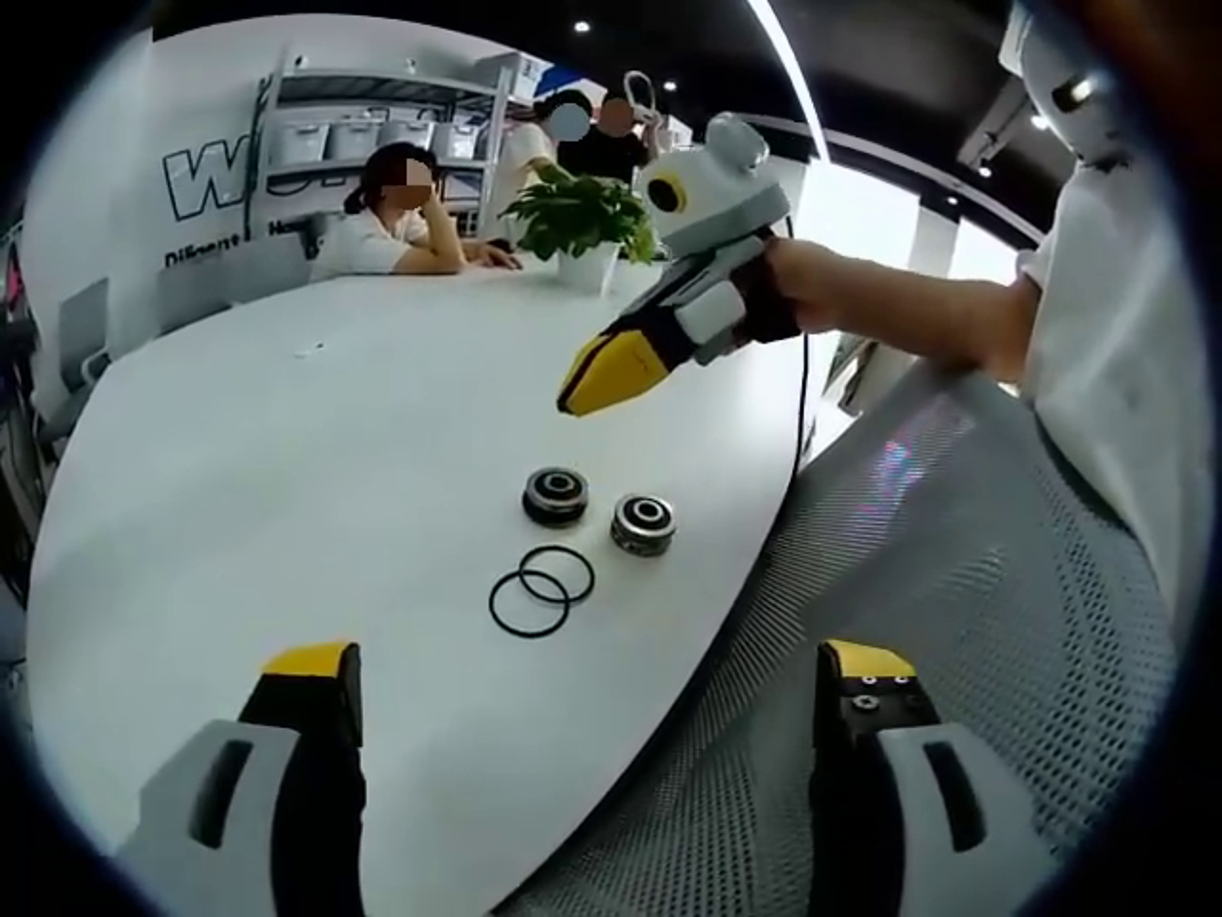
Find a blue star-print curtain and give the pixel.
I don't see any blue star-print curtain in this image.

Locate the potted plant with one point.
x=581, y=211

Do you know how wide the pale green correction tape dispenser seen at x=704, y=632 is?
This photo doesn't show any pale green correction tape dispenser.

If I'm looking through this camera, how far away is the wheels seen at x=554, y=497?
256 millimetres

